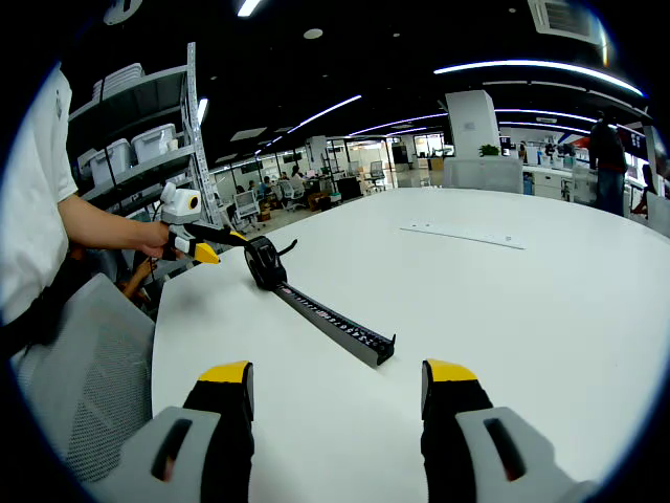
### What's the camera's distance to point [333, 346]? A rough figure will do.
About 22 cm.

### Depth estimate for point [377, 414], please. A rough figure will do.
Roughly 14 cm from the viewpoint.

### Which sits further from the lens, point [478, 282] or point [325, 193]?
That's point [325, 193].

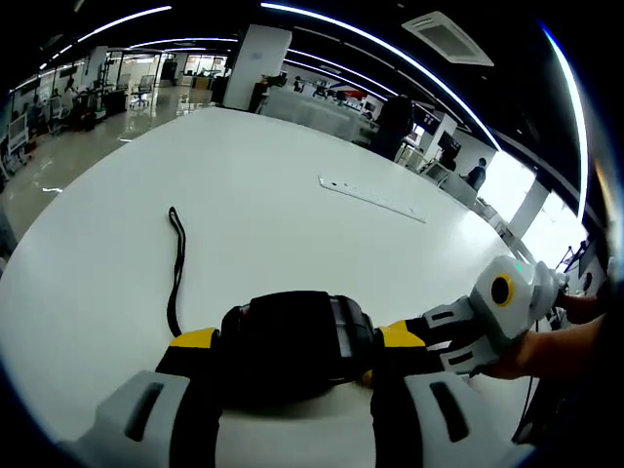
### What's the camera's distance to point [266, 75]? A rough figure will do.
About 359 cm.

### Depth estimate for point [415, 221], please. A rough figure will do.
Roughly 44 cm from the viewpoint.

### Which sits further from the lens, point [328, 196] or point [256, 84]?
That's point [256, 84].

